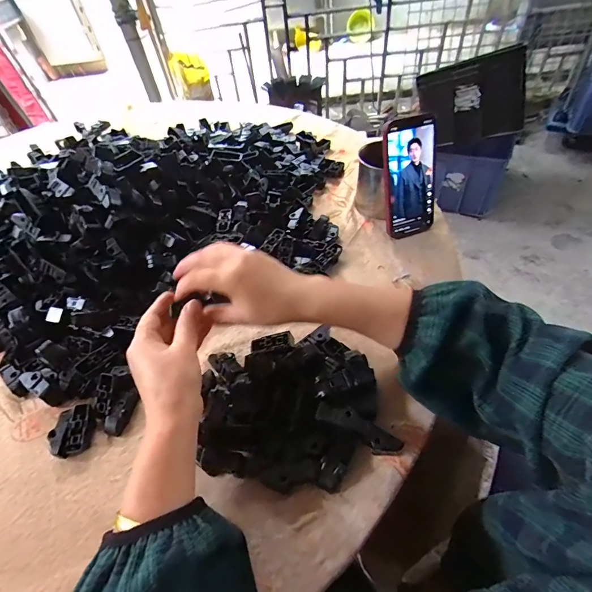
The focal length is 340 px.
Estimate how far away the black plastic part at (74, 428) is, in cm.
34.8
